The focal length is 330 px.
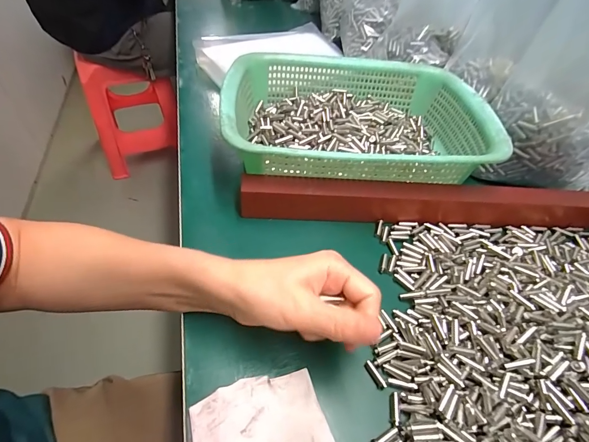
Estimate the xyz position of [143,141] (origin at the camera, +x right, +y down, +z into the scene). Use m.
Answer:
(-0.618, -0.328, 1.351)

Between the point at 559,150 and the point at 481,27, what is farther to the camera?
the point at 481,27

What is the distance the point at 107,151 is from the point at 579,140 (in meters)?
1.498

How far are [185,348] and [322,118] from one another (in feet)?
0.958

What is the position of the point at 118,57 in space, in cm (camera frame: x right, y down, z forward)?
(-57.3, -53.2, 107.2)

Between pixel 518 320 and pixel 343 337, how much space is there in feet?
0.518

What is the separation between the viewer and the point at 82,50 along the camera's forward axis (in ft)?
3.551

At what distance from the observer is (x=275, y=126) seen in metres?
0.382

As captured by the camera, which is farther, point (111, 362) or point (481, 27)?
point (111, 362)

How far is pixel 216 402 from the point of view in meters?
0.219

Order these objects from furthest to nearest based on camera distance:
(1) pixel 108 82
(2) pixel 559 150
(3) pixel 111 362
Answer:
(1) pixel 108 82 > (3) pixel 111 362 > (2) pixel 559 150

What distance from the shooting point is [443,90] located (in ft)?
1.438

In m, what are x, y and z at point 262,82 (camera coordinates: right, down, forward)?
(-0.043, -0.189, 0.451)

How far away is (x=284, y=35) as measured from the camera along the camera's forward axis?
60.4cm

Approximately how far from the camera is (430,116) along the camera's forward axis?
0.461 metres

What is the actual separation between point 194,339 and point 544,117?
408 mm

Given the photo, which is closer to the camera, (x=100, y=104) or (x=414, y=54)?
(x=414, y=54)

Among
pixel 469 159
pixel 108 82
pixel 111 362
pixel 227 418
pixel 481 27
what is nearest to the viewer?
pixel 227 418

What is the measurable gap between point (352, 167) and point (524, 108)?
205 mm

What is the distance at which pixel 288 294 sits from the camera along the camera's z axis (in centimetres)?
20.9

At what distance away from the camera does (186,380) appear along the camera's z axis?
9.06 inches

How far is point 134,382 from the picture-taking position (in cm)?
41.4

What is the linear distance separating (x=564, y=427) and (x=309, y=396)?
0.171 meters
